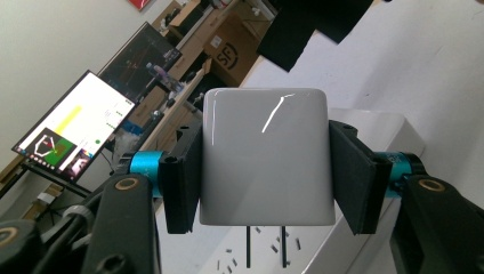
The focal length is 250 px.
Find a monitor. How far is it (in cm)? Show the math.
Position in the image: (61, 145)
Edges: (41, 168), (107, 84)
Span in pixels = √((107 - 41)² + (168 - 84)²) = 107 px
True span ≈ 61.6 cm
Distance from the camera = focal length × true span / span in pixels = 250 × 61.6 / 107 = 143.9 cm
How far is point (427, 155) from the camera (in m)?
0.16
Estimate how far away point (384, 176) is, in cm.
6.2
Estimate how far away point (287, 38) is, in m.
0.14
